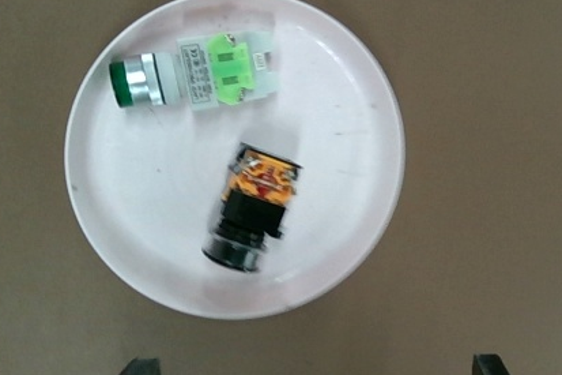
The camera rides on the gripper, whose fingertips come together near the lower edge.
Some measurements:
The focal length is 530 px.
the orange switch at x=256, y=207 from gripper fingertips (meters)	0.14
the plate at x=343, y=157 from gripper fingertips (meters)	0.18
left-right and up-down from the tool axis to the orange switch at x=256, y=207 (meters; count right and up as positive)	[-0.04, 0.03]
